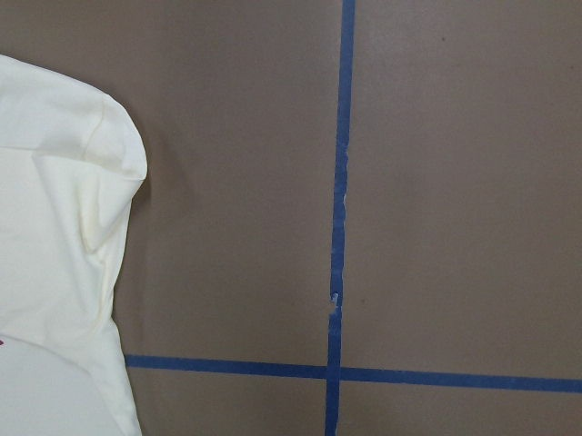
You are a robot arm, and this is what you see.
Q: From this vantage point, how far off is point x=33, y=345? (Unit: centimetres)
A: 34.2 centimeters
Q: Could you tell me how far apart point x=347, y=72 and point x=108, y=414 really are? (Unit: centimetres)
A: 33.4 centimeters
Q: From point x=33, y=345, how far is point x=399, y=396? (Unit: centimetres)
A: 29.6 centimeters
Q: Depth reading at point x=306, y=133? (Unit: centimetres)
A: 33.7 centimeters
